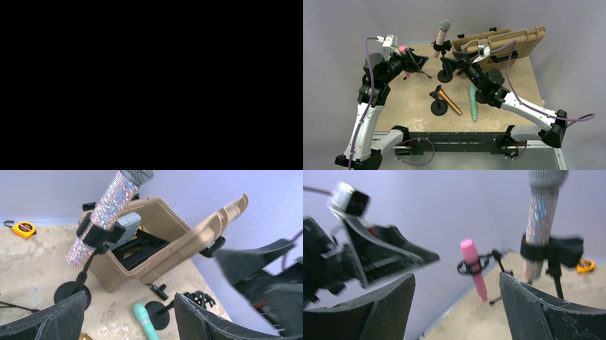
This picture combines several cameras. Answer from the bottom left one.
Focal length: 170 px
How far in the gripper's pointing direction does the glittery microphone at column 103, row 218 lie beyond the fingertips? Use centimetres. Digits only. 15.9
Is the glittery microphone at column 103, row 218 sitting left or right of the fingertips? left
